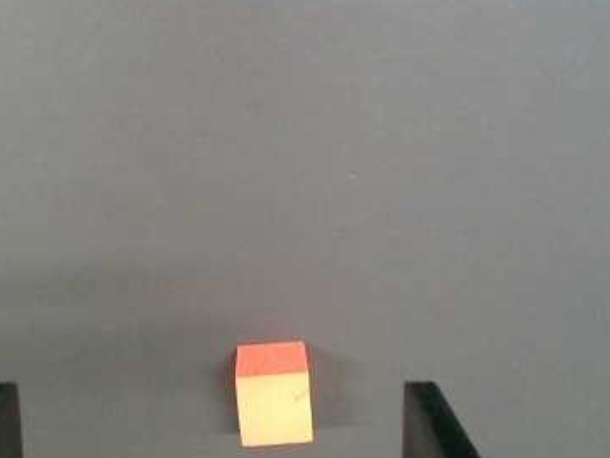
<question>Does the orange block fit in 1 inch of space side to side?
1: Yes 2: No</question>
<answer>2</answer>
